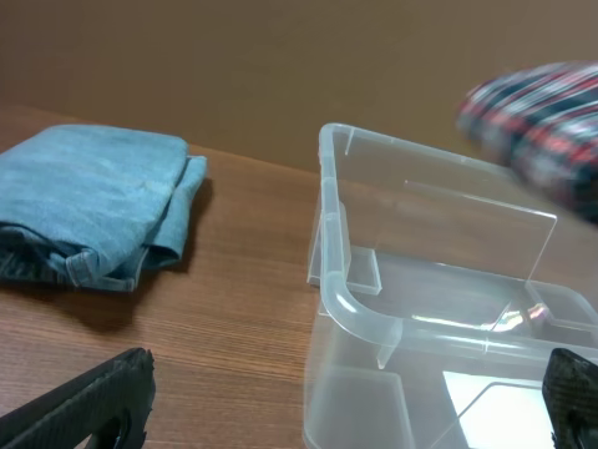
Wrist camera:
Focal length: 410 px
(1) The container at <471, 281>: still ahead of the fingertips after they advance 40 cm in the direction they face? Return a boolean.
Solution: False
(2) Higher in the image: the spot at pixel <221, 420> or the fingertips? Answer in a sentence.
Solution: In the image, the fingertips appear higher than the spot at pixel <221, 420>.
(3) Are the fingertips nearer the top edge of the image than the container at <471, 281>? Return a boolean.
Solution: False.
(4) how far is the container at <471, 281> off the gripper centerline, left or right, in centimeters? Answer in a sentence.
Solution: Lining my fingers up with the container at <471, 281> takes a sideways move of 13.9 cm to the right.
